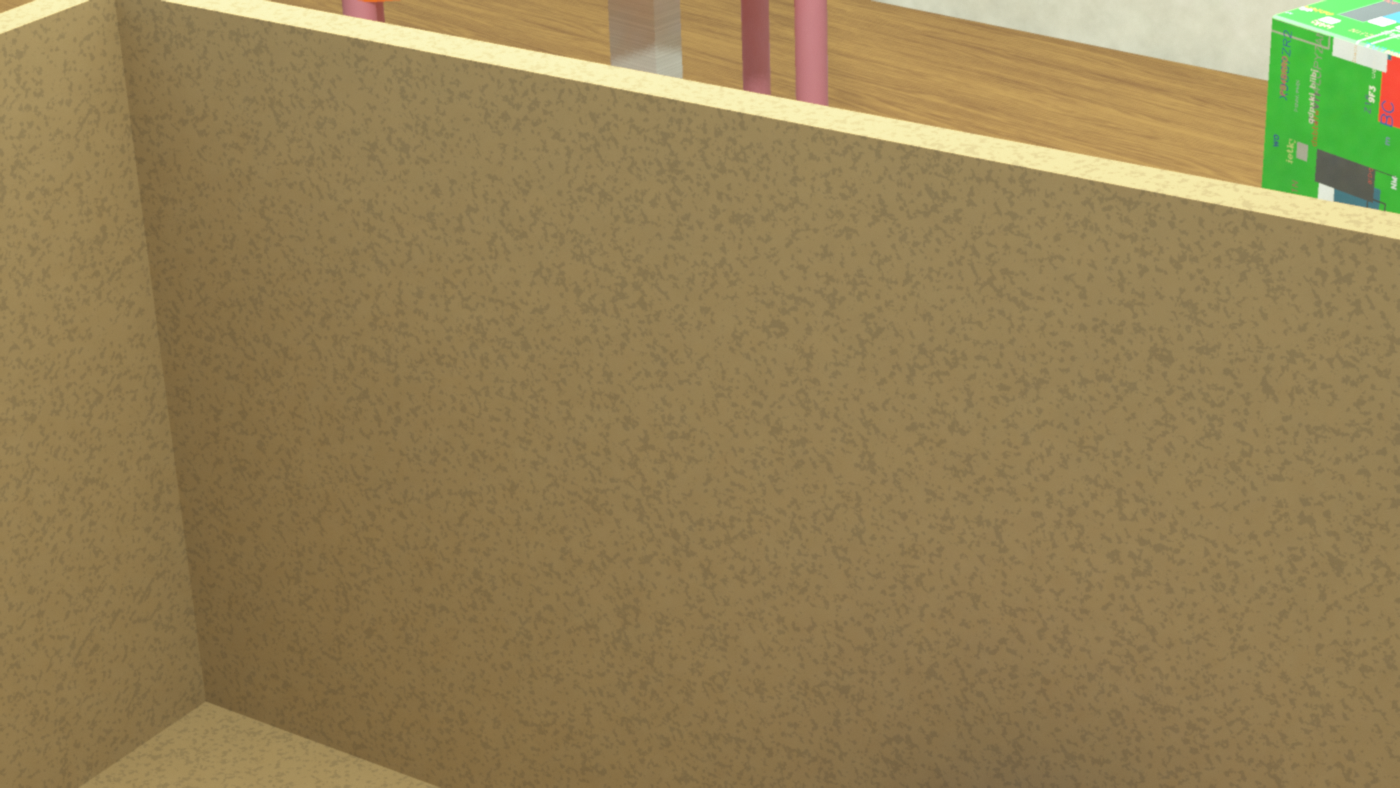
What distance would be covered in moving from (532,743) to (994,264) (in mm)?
216

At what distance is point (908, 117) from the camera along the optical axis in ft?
10.490

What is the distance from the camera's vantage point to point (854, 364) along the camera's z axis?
615 millimetres

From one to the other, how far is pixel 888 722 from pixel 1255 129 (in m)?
2.574

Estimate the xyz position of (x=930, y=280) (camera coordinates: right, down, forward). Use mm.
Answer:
(51, -25, 594)

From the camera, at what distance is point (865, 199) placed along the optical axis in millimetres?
596

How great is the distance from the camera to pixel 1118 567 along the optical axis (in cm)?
59.6

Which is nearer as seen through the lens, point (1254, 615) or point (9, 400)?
point (1254, 615)

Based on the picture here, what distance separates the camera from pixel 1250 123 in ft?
10.312

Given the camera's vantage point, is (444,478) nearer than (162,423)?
Yes

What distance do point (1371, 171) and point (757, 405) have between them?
0.355 meters

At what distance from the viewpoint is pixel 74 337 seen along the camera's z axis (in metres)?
0.719

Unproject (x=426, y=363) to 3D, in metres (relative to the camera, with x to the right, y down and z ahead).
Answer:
(-0.070, -0.008, 0.692)

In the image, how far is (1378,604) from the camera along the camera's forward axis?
1.845 ft

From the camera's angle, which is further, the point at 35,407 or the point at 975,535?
the point at 35,407

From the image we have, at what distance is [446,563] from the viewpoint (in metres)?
0.716

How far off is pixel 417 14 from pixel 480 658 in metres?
2.966

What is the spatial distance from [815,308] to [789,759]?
0.411ft

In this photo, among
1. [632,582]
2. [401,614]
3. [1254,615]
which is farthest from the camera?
[401,614]

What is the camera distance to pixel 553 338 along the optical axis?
0.664 meters

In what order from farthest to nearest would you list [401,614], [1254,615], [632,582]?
[401,614] → [632,582] → [1254,615]

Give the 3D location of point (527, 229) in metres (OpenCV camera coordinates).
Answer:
(-0.042, -0.040, 0.655)

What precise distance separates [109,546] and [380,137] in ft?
0.511
